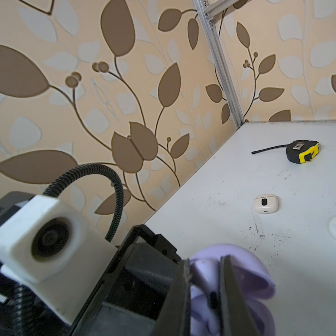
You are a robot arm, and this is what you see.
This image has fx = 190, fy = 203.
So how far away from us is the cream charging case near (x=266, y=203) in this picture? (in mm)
394 mm.

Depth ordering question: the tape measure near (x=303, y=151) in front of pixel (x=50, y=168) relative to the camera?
Yep.

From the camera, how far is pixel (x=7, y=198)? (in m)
0.138 m.

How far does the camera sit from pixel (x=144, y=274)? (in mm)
145 mm.

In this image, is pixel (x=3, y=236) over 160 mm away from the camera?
Nope.

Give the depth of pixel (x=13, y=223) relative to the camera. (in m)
0.117 m.

